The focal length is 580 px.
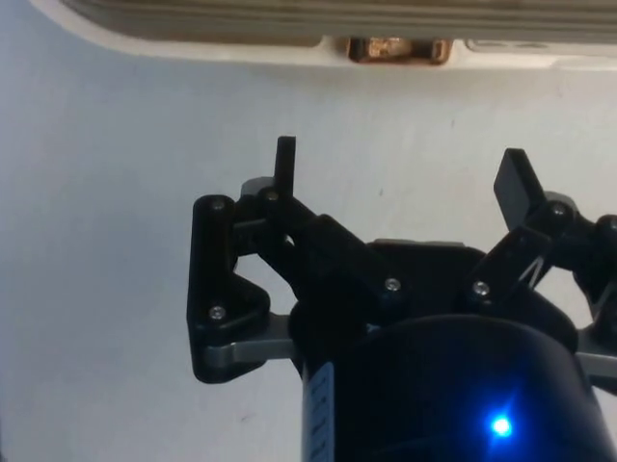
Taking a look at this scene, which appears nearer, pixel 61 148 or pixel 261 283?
pixel 61 148

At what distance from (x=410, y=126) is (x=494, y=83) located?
6.4 cm

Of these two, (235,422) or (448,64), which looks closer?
(448,64)

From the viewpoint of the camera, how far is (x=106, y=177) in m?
0.445

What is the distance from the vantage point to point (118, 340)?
510 millimetres

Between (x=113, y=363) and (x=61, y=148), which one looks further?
(x=113, y=363)

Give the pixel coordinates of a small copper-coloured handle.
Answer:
(389, 47)

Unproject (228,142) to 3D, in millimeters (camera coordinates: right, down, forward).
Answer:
(-60, -72, 432)

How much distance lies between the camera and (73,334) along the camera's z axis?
0.506m

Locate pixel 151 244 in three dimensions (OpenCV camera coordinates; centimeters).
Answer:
(-12.6, 0.3, 46.9)

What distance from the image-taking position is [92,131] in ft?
1.409

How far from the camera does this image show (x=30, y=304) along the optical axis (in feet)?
1.618

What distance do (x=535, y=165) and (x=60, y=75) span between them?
1.140 feet

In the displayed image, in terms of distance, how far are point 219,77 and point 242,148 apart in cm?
5.3

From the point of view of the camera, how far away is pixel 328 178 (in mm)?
443

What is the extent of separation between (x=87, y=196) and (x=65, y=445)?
263mm

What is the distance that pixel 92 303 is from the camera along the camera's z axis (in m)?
0.493

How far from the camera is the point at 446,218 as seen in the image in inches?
17.99
